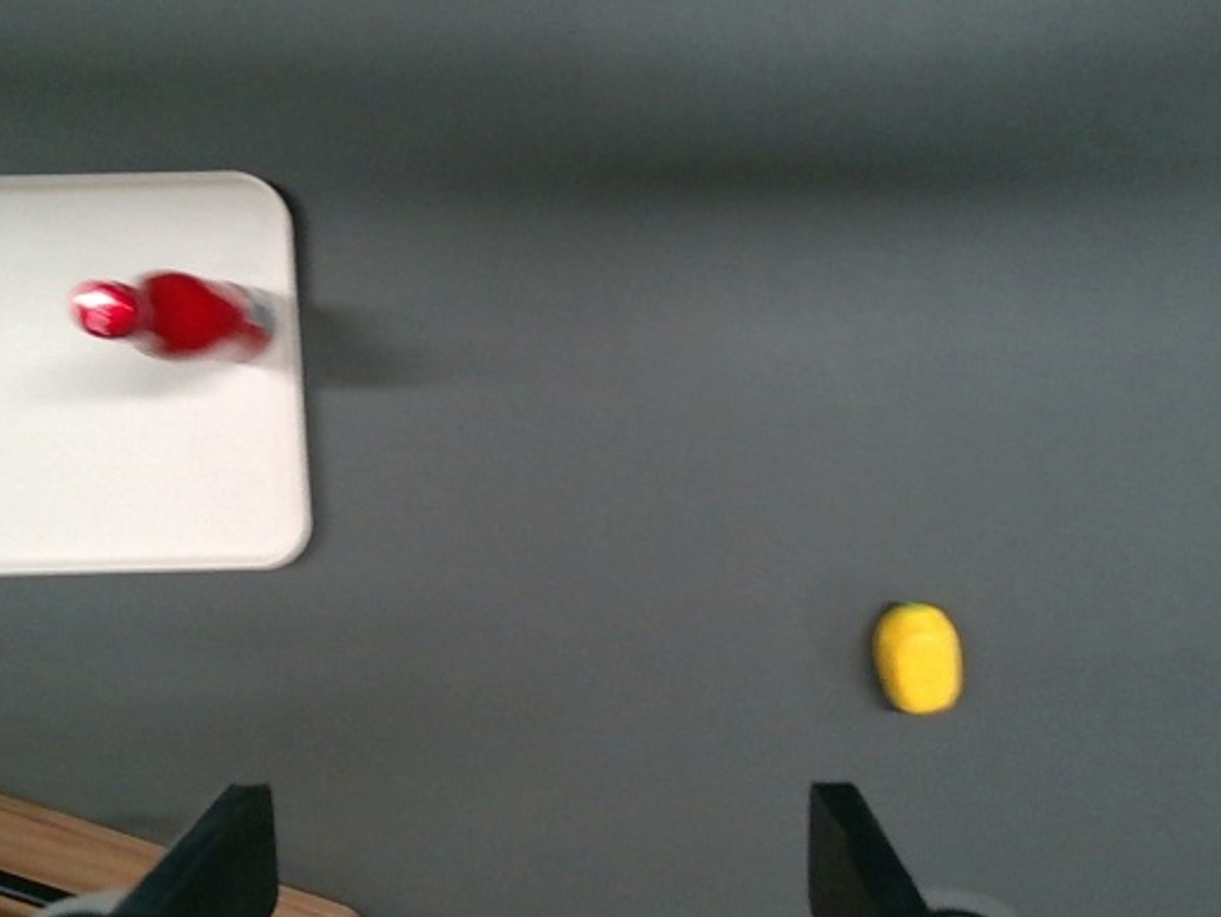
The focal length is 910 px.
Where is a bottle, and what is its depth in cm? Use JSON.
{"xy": [170, 312], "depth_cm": 47.6}
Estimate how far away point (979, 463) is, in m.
0.65
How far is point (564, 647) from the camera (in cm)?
65.4
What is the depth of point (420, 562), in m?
0.64
